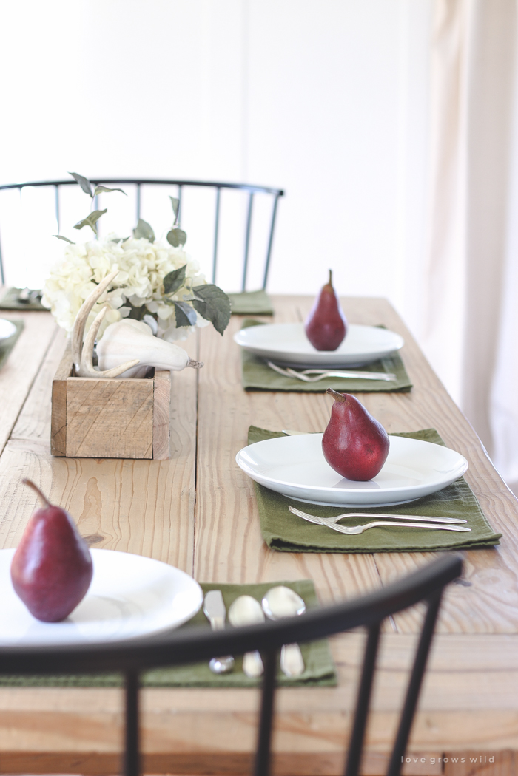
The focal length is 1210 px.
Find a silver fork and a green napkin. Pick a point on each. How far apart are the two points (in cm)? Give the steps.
Silver fork: at (365, 515), depth: about 133.9 cm
Green napkin: at (379, 538), depth: about 129.1 cm
Difference in the image plane: about 2.1 cm
Depth difference = 133.9 - 129.1 = 4.8 cm
Straight-line distance = sqrt(difference in the image plane^2 + depth difference^2) = sqrt(2.1^2 + 4.8^2) = 5.2 cm
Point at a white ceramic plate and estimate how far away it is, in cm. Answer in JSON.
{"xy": [333, 490], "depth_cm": 132.4}
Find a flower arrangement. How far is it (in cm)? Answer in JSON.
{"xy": [138, 279], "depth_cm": 162.4}
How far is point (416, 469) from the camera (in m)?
1.435
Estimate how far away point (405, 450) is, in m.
1.484
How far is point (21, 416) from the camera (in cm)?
163.9
